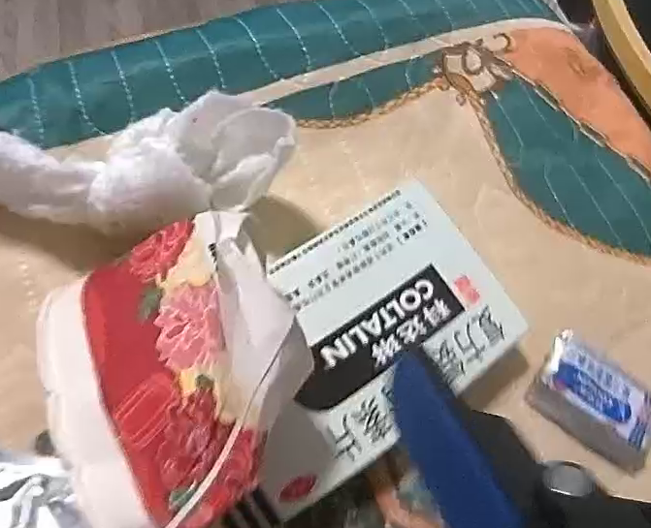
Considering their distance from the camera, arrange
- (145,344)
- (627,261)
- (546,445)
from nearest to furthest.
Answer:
(145,344), (546,445), (627,261)

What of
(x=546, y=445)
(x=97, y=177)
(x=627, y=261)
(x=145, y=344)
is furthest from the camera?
(x=627, y=261)

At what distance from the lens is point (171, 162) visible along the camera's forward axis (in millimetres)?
180

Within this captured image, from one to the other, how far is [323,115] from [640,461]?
0.602ft

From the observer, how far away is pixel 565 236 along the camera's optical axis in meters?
0.229

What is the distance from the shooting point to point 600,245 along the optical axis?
22.9cm

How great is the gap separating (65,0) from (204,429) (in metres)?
0.583

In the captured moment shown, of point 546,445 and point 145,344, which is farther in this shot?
point 546,445

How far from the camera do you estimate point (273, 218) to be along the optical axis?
0.215m

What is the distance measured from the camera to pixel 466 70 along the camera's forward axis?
0.250 m

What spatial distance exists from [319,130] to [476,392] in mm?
115

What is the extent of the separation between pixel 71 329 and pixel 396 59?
0.559 ft

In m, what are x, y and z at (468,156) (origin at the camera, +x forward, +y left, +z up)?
(0.237, -0.059, 0.042)

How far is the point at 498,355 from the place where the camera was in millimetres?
190

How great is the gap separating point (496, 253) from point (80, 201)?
0.496 ft

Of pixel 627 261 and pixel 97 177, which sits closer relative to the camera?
pixel 97 177

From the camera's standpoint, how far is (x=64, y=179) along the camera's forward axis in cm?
17.1

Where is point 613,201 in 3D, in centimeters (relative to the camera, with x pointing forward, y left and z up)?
(24.0, -12.8, 2.3)

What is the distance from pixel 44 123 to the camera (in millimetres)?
199

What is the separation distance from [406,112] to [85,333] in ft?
0.502

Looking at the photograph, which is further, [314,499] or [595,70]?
[595,70]

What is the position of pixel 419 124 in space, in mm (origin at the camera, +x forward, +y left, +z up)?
(239, -40, 56)

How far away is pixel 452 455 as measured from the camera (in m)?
0.091
